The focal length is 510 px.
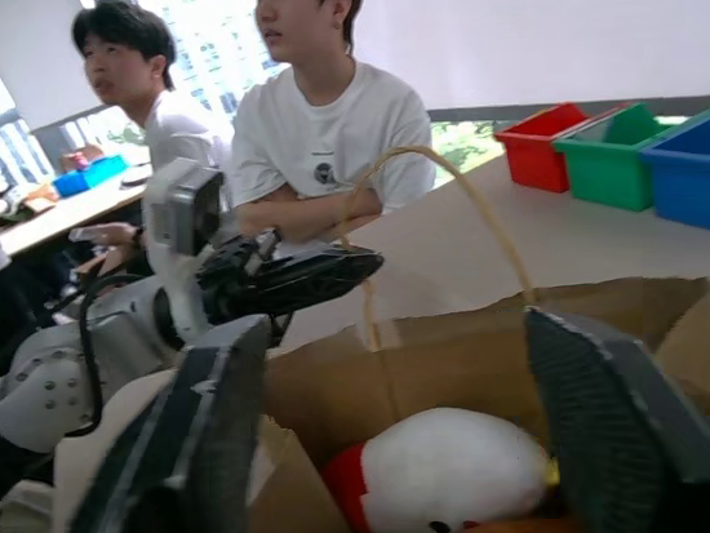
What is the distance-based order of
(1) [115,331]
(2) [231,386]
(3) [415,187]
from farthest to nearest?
1. (3) [415,187]
2. (1) [115,331]
3. (2) [231,386]

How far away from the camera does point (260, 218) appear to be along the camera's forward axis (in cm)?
100.1

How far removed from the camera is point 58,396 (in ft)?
1.00

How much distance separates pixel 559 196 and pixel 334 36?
523 mm

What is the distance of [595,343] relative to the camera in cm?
7.7

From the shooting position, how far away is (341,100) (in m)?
0.94

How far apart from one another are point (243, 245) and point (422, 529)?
0.19 meters

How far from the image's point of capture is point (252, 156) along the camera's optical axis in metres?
1.01

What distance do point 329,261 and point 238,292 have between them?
57 millimetres

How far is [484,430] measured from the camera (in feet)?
0.77

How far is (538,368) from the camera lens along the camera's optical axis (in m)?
0.10

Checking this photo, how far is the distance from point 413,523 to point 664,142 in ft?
1.50

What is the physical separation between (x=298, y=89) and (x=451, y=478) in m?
0.87

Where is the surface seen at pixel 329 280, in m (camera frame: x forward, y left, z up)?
(0.305, 0.015, -0.008)

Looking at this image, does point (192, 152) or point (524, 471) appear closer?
point (524, 471)

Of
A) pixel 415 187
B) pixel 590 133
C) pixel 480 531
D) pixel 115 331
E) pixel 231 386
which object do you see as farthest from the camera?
pixel 415 187

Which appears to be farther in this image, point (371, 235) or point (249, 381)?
point (371, 235)

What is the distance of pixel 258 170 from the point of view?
101.2 cm

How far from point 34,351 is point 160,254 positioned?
109mm

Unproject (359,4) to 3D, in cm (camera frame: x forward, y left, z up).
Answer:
(92.9, -0.8, 47.8)

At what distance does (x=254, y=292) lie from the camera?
29.8 cm

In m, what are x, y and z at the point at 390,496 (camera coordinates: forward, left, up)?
(0.230, -0.016, -0.105)

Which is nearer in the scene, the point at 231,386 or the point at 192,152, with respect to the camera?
the point at 231,386
